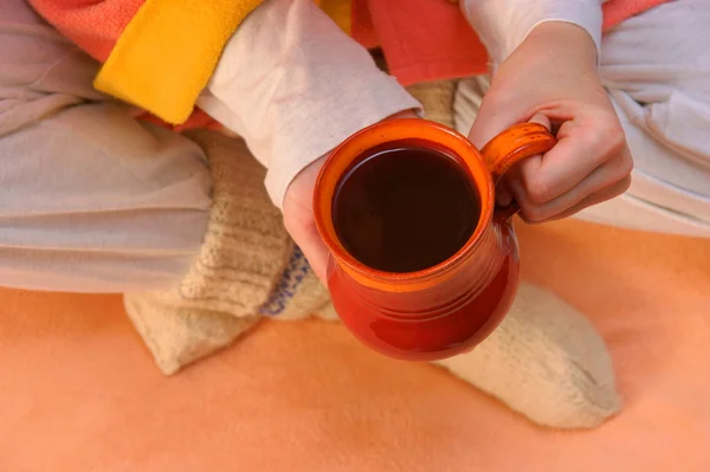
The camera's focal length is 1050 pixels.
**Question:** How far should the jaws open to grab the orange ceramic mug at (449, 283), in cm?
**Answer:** 11.1 cm

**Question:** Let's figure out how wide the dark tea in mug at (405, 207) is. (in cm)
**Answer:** 7.1 cm

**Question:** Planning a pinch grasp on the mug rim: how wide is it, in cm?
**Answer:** 8.5 cm

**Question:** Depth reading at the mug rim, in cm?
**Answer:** 50.5 cm

